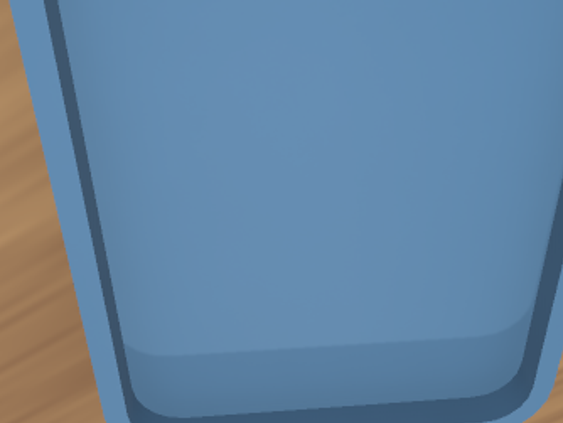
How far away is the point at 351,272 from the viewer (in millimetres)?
145

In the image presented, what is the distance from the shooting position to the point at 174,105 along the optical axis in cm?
12.5

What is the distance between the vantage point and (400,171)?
0.13m

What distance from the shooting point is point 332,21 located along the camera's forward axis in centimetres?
11.8

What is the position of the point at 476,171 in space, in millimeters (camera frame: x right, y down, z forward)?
(36, -8, 134)

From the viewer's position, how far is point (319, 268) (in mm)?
145

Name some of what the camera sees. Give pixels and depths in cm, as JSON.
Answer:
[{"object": "tray", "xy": [327, 113], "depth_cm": 12.7}]

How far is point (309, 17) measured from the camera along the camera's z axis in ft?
0.39

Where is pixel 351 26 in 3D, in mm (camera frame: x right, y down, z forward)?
(11, -30, 119)

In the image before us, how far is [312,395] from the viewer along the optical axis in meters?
0.16

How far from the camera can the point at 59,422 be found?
167 mm
